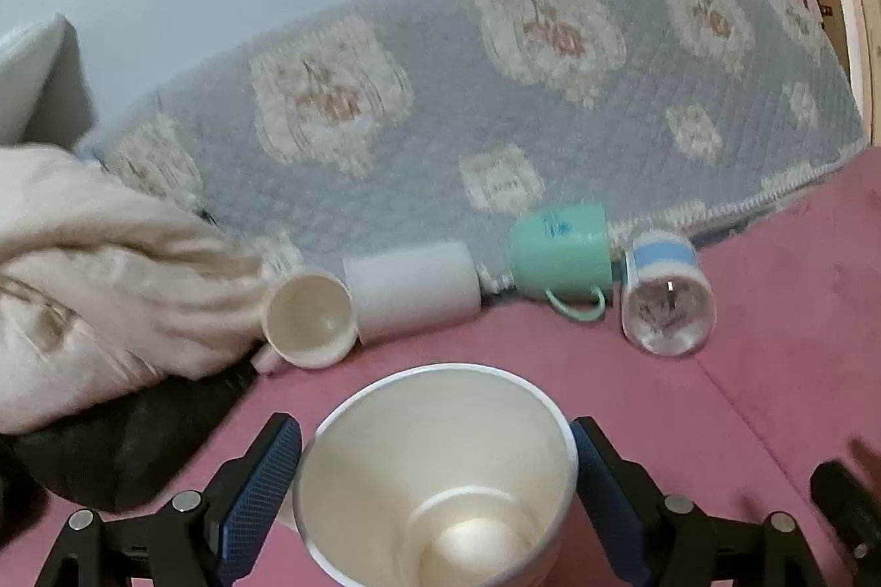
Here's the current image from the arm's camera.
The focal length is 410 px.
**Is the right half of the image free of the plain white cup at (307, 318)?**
Yes.

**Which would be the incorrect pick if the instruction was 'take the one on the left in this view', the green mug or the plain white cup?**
The green mug.

